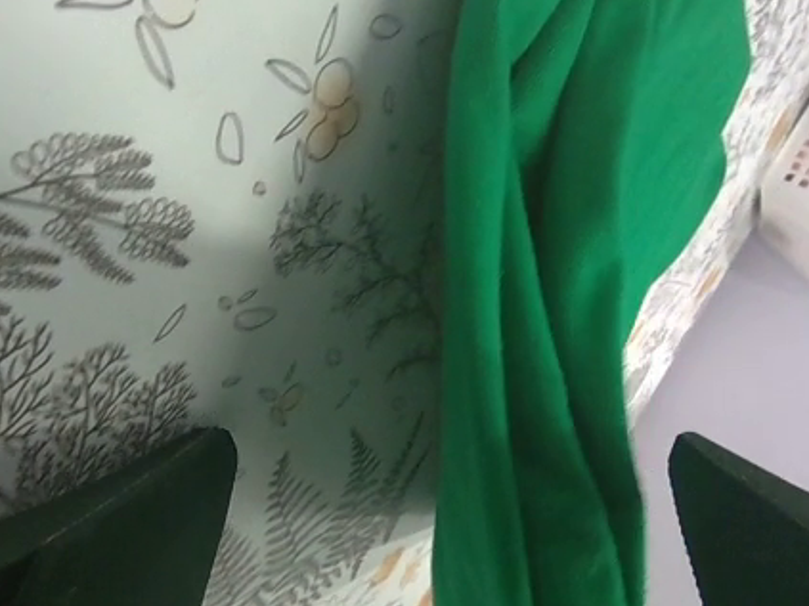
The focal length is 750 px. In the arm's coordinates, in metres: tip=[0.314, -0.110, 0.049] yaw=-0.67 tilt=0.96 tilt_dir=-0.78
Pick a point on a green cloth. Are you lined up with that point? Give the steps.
Green cloth: pixel (601, 48)
Spot straight below the gripper: (444, 447)
Error right in the image ≈ 0.069 m
Error up in the image ≈ 0.047 m
Image right, in the arm's axes = (cos(yaw), sin(yaw)) = (cos(-0.67), sin(-0.67)) = (0.784, -0.621)
Image up, in the arm's axes = (-sin(yaw), cos(yaw)) = (0.621, 0.784)
Move = error right * image right + error up * image up = 0.069 * (0.784, -0.621) + 0.047 * (0.621, 0.784) = (0.083, -0.006) m
Goal = tip + move = (0.314, -0.110) + (0.083, -0.006) = (0.397, -0.116) m
Length of the move = sqrt(0.083^2 + (-0.006)^2) = 0.083 m
Lined up (within 0.02 m)? 0.083 >= 0.02, so no
